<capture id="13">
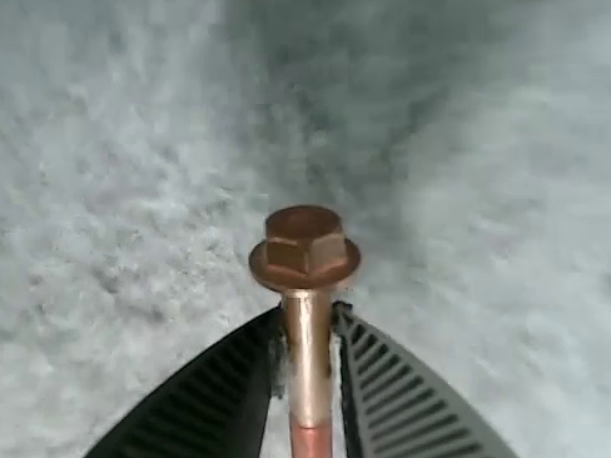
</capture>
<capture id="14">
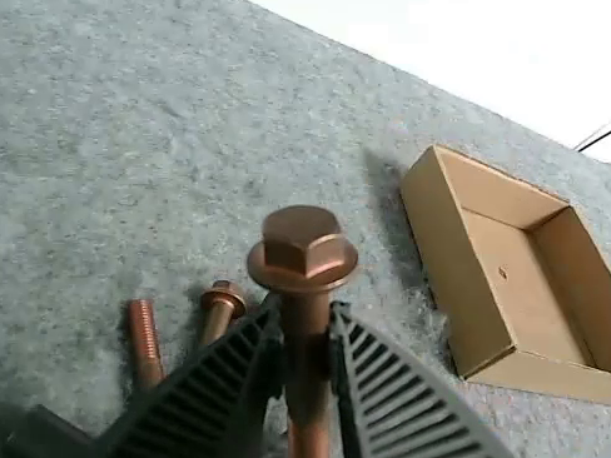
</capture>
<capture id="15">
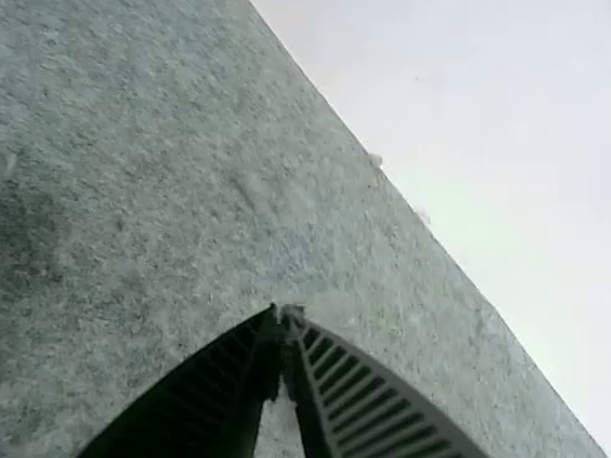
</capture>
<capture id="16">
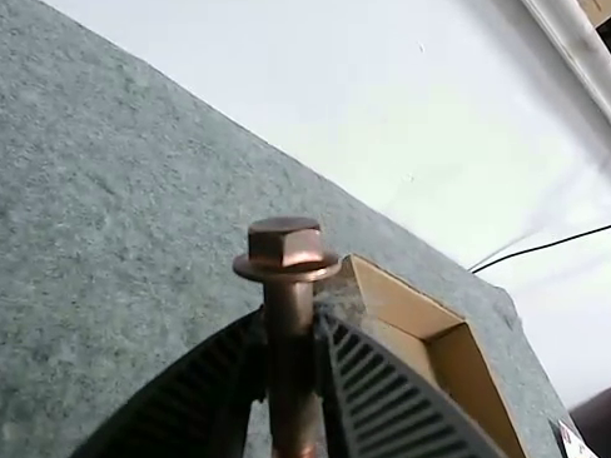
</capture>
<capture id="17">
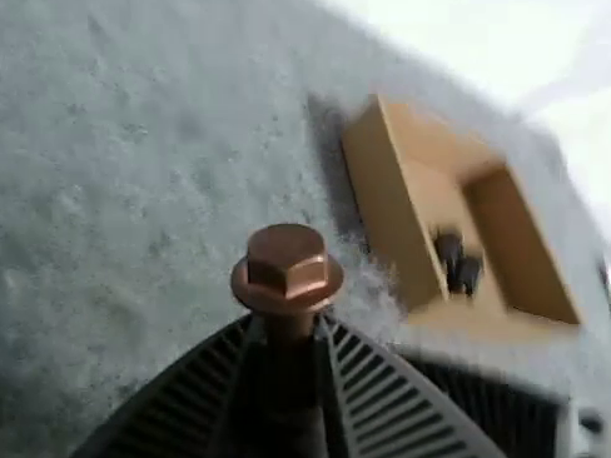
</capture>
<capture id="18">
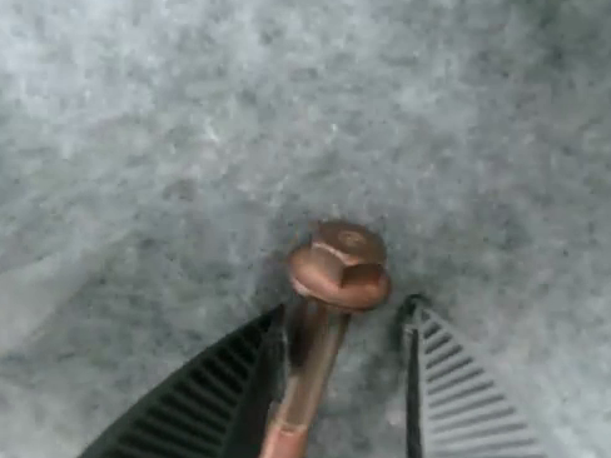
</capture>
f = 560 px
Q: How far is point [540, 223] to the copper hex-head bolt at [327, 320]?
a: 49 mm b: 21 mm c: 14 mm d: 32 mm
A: a: 49 mm
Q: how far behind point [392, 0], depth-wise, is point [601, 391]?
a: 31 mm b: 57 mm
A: a: 31 mm
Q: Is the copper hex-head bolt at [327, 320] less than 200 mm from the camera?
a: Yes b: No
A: a: Yes
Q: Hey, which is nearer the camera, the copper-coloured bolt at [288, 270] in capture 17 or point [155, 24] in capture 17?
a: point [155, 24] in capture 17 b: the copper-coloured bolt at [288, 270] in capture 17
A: b: the copper-coloured bolt at [288, 270] in capture 17
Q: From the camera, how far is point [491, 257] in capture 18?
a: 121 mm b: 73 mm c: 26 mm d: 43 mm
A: a: 121 mm
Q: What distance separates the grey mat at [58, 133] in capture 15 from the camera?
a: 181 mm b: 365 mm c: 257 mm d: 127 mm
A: c: 257 mm
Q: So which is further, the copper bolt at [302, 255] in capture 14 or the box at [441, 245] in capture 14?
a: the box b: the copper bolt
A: a: the box
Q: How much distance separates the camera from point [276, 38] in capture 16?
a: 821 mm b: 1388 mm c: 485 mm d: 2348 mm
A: c: 485 mm
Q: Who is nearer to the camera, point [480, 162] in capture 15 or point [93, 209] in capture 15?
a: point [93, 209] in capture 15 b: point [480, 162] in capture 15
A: a: point [93, 209] in capture 15
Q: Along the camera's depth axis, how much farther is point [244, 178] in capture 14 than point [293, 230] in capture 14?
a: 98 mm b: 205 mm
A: b: 205 mm
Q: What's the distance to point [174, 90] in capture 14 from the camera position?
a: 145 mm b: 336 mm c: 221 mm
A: b: 336 mm
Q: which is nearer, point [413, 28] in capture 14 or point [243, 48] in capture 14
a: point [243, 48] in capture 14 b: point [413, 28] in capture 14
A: a: point [243, 48] in capture 14
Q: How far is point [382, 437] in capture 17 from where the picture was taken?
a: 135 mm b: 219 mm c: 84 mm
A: c: 84 mm
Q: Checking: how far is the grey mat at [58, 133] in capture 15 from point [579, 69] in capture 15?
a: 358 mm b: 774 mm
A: a: 358 mm
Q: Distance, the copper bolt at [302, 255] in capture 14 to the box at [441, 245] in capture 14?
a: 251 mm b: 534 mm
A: a: 251 mm
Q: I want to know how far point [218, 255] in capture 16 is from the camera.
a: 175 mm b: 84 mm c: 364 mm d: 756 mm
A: c: 364 mm
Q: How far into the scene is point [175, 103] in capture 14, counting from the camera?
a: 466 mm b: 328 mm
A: b: 328 mm
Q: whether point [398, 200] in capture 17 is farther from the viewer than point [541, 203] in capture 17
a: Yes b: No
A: b: No
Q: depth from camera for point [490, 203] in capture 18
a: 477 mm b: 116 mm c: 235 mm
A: b: 116 mm
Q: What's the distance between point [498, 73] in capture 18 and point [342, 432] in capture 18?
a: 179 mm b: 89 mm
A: b: 89 mm
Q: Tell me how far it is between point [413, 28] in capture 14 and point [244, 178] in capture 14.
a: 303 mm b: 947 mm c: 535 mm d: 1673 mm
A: a: 303 mm
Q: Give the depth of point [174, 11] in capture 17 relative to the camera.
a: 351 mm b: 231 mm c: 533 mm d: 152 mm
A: a: 351 mm
